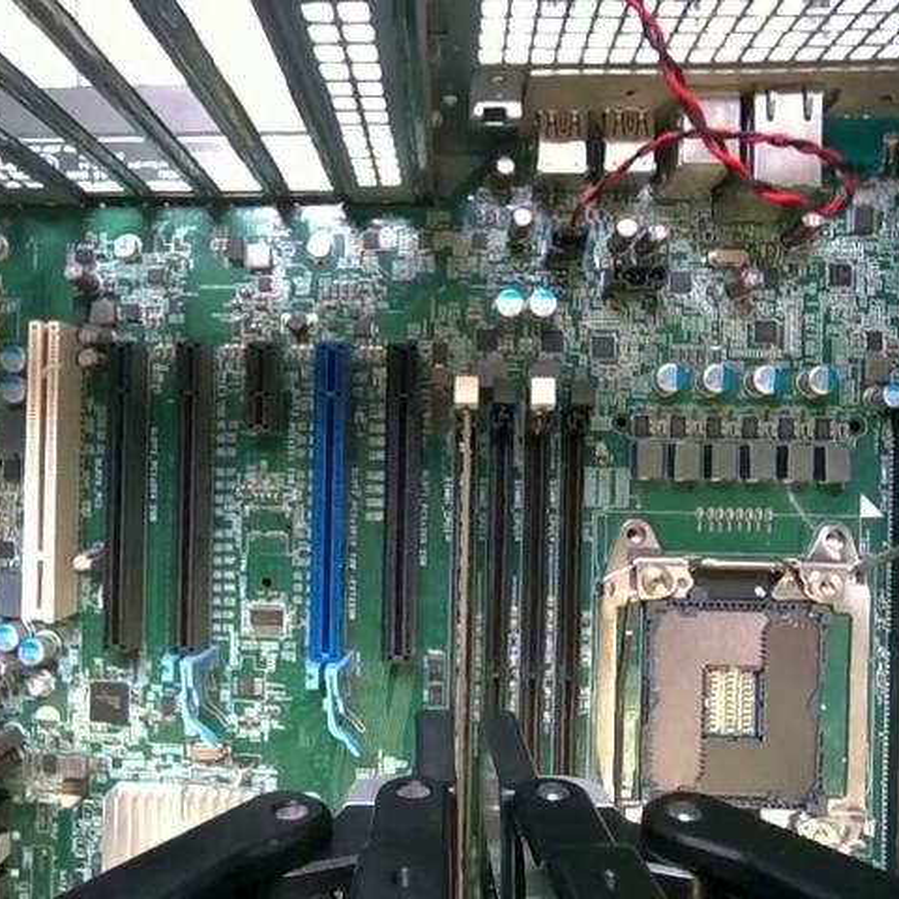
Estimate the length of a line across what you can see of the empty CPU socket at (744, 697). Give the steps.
True size: about 4.8 cm
Opposite edges: (647, 691), (817, 703)
Size in the image = sqrt((817 - 647)^2 + (703 - 691)^2) = 170 px
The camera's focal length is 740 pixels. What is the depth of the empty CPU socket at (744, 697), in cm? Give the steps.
Depth = focal length * true size / size in the image = 740 * 4.8 / 170 = 20.9 cm
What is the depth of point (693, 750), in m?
0.209
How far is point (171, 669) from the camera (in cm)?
20.7
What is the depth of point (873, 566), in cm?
20.7
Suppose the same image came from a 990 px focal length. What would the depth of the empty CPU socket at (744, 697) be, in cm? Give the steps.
Depth = focal length * true size / size in the image = 990 * 4.8 / 170 = 28.0 cm
